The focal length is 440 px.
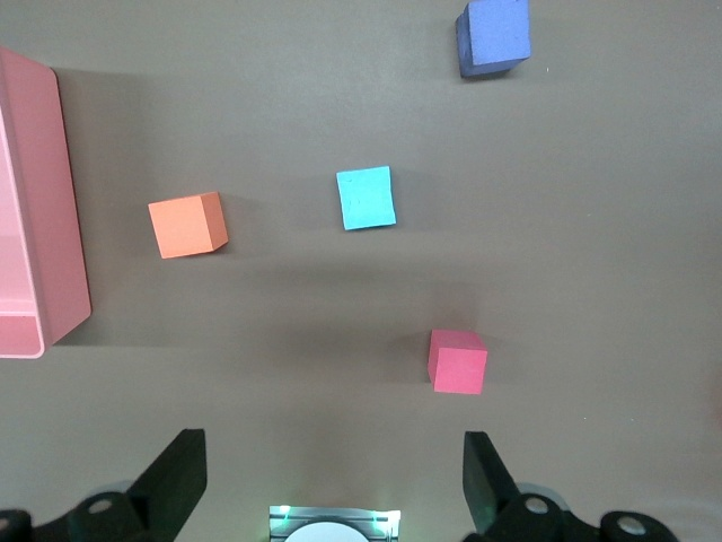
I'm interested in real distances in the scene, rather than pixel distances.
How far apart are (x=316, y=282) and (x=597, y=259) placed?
356 mm

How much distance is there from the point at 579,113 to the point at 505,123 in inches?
3.37

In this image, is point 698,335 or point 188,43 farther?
point 698,335

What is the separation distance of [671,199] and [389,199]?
353mm

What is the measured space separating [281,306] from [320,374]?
10.8 cm

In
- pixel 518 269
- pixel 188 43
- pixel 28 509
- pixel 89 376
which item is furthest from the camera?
pixel 28 509

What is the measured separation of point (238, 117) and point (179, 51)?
3.68 inches

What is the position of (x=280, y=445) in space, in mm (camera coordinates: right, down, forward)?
(-119, 240, 618)

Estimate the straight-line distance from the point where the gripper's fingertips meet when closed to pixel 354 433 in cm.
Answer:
47.5

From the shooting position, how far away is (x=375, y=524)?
0.65 m

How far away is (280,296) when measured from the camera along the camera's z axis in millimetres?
560

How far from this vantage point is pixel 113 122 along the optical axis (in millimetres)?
504

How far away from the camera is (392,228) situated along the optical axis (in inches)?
21.19

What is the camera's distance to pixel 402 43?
1.587 feet

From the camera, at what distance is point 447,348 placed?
50.8cm

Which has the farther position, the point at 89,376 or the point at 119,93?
the point at 89,376

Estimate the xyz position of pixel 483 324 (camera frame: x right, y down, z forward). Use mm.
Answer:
(155, 64, 571)

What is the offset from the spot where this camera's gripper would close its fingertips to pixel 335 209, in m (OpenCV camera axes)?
(-0.025, -0.143, 0.368)

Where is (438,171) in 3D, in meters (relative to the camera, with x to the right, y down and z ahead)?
(0.088, -0.125, 0.520)

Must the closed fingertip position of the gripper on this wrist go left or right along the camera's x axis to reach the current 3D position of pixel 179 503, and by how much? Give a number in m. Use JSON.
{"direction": "left", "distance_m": 0.044}

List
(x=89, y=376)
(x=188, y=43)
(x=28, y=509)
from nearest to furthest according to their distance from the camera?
(x=188, y=43), (x=89, y=376), (x=28, y=509)

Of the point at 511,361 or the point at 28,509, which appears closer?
the point at 511,361

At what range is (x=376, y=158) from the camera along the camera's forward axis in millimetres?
516

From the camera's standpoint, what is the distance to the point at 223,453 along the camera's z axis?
621mm

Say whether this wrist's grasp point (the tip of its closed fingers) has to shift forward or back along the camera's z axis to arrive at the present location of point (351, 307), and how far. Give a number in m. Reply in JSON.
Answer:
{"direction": "forward", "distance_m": 0.400}

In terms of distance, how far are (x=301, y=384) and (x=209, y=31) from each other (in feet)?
1.45

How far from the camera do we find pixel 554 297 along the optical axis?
1.843 feet
